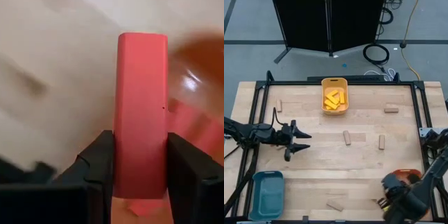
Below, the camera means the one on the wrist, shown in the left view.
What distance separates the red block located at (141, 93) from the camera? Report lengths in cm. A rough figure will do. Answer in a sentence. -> That's 10 cm.
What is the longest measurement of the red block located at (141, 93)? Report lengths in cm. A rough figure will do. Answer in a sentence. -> My estimate is 8 cm.
